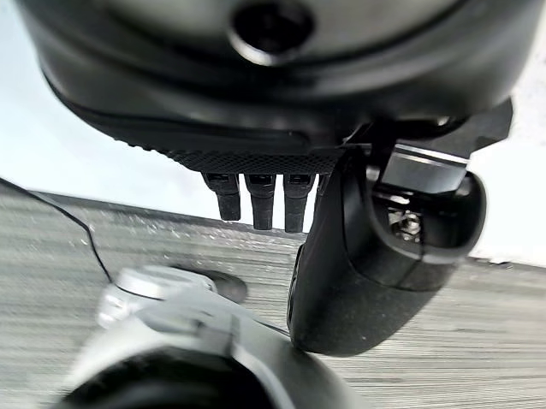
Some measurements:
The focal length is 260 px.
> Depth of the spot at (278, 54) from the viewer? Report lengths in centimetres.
4.6
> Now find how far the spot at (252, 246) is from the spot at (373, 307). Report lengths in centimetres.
52.9
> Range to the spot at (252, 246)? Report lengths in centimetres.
58.1
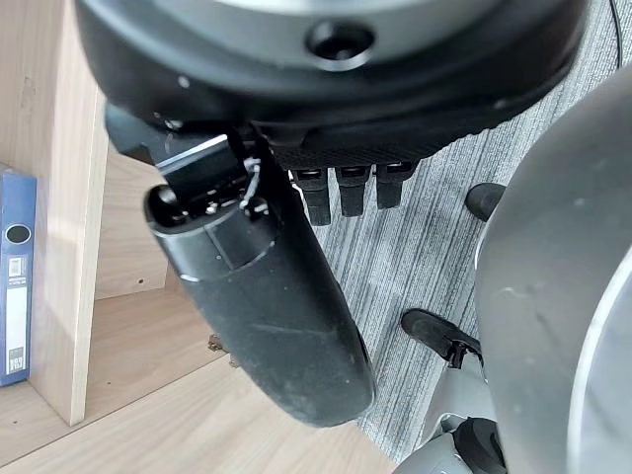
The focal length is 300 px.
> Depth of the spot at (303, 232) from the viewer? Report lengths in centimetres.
7.0
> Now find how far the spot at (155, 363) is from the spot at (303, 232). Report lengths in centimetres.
57.6
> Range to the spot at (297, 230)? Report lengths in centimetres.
6.8
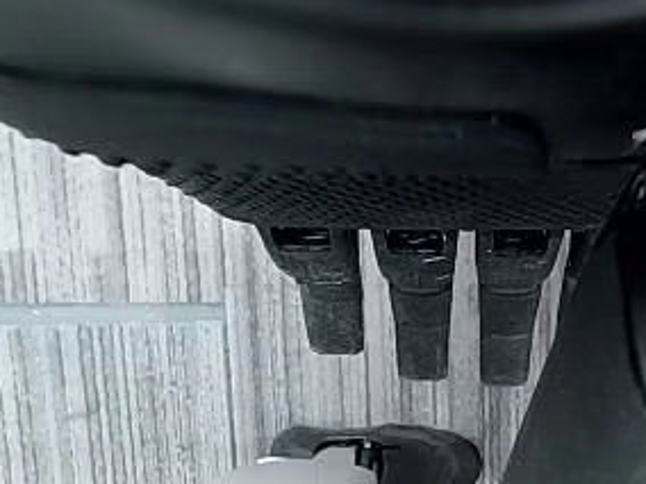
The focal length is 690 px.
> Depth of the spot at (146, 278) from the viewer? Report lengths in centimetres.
63.0
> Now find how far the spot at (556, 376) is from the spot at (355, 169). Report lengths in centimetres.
2.8
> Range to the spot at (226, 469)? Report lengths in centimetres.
61.8
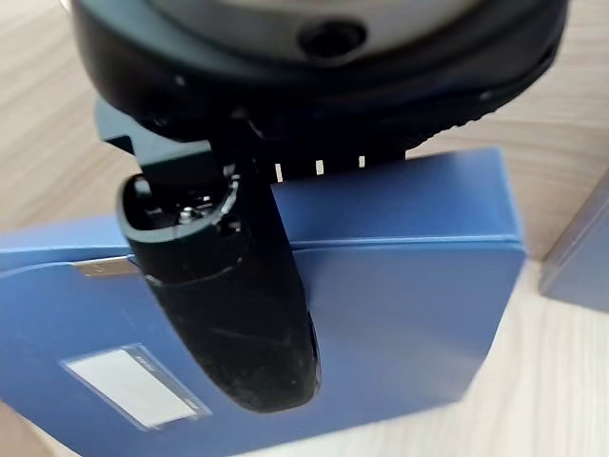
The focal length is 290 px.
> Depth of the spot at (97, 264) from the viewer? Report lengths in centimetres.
9.6
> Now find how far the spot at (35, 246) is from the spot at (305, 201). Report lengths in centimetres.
9.1
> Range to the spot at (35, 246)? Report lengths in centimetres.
9.6
